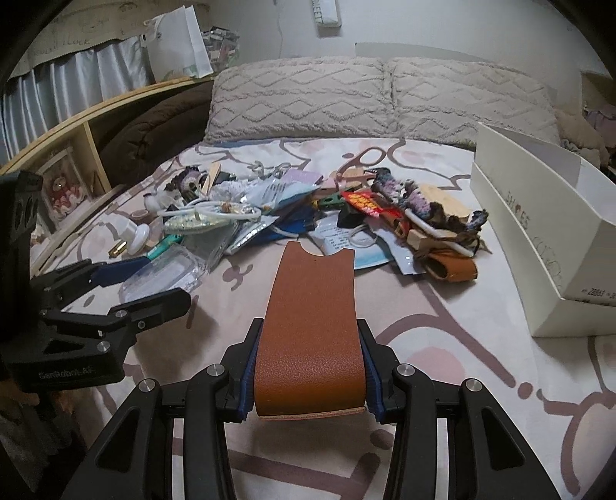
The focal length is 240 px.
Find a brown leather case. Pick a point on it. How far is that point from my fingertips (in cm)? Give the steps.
Where the fingertips would meet: at (312, 330), depth: about 12.9 cm
Brown leather case: at (308, 370), depth: about 8.7 cm
Ahead = object depth - fingertip depth = 8.7 - 12.9 = -4.2 cm
Right of the fingertips: about -0.2 cm
Down from the fingertips: about 0.5 cm
Straight-line distance = sqrt(ahead^2 + right^2 + down^2) = sqrt((-4.2)^2 + (-0.2)^2 + 0.5^2) = 4.2 cm
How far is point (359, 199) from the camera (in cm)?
25.8
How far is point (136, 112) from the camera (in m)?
0.521
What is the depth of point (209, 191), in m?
0.380
